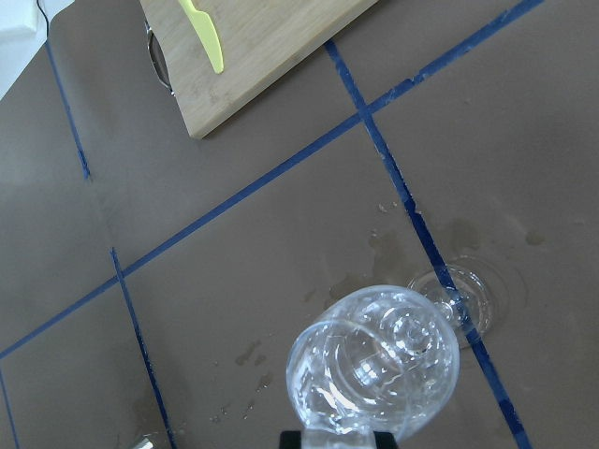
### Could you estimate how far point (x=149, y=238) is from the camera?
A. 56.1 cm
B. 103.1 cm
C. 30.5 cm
A. 56.1 cm

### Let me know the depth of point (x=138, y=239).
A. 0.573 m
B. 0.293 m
A. 0.573 m

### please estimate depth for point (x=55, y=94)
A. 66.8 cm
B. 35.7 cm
A. 66.8 cm

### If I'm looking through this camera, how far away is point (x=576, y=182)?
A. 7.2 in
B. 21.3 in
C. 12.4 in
C. 12.4 in

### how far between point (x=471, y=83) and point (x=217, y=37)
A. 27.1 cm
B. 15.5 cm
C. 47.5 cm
A. 27.1 cm

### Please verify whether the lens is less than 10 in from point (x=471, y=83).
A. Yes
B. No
B. No

